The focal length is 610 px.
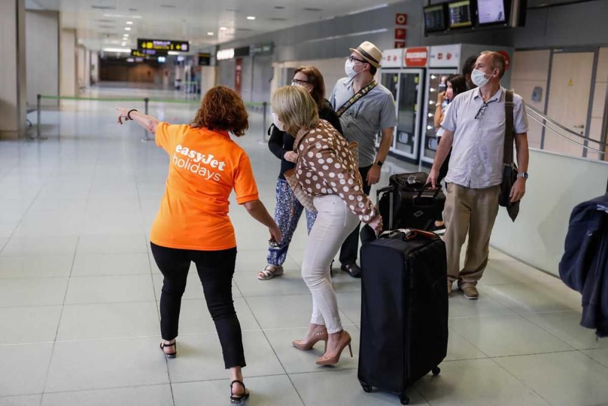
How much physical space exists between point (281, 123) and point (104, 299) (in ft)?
6.18

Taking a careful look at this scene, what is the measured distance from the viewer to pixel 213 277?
2730mm

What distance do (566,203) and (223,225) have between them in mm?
3161

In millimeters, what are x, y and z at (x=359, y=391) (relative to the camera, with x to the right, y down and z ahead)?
(264, 891, 2904)

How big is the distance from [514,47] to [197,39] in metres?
27.3

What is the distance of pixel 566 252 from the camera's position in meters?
2.27

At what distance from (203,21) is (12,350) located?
20.9 metres

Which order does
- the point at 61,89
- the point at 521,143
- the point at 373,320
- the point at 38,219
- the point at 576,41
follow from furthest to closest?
1. the point at 61,89
2. the point at 576,41
3. the point at 38,219
4. the point at 521,143
5. the point at 373,320

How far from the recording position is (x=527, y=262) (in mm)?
5219

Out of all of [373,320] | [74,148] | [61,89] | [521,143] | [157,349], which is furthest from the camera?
[61,89]

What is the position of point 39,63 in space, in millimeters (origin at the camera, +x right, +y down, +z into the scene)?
(-9916, -5214, 22938)

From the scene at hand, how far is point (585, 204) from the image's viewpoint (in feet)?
7.02

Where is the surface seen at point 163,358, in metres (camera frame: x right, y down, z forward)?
(-0.73, 0.80, 3.17)

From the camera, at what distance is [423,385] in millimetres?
2986

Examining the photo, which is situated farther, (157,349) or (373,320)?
(157,349)

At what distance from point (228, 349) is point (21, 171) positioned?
22.9 feet

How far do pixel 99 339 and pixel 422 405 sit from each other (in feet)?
5.82

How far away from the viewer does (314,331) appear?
10.8 feet

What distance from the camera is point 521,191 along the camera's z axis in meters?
4.07

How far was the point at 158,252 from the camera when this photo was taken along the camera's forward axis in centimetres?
274

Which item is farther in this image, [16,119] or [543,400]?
[16,119]

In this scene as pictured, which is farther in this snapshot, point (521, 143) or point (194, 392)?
point (521, 143)

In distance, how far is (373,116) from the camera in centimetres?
433
